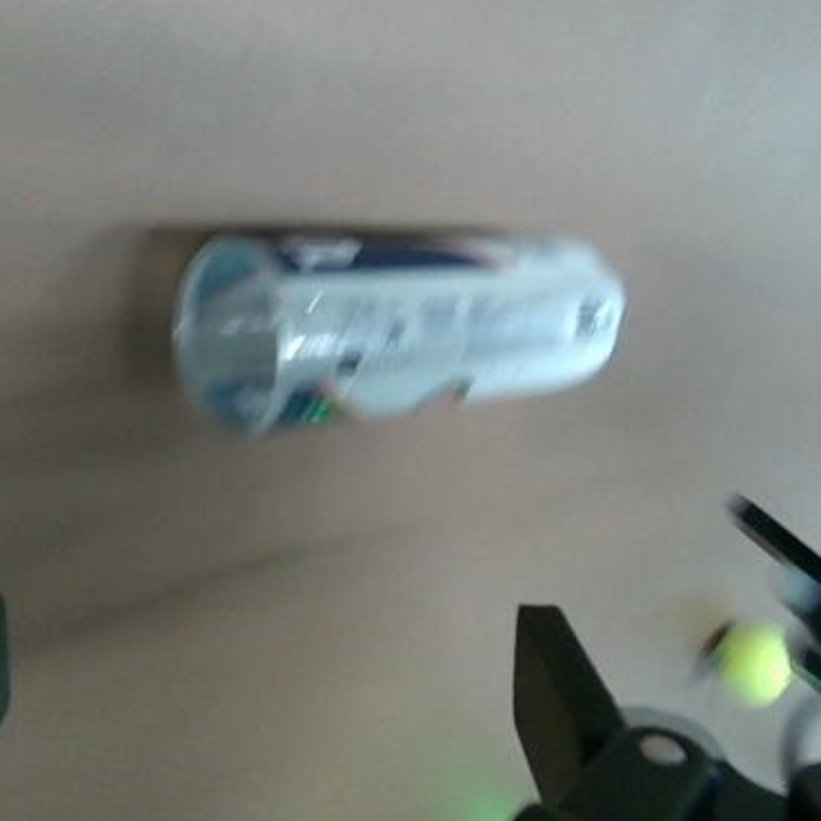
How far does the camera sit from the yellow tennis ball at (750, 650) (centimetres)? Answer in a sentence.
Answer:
The yellow tennis ball at (750, 650) has a depth from the camera of 83.2 centimetres.
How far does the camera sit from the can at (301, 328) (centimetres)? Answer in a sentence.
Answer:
The can at (301, 328) has a depth from the camera of 30.2 centimetres.
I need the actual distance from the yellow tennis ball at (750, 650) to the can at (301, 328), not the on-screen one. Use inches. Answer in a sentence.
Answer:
distance from the yellow tennis ball at (750, 650) to the can at (301, 328) is roughly 29.6 inches
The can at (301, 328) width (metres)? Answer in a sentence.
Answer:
Side to side, the width of the can at (301, 328) is about 0.072 metres.
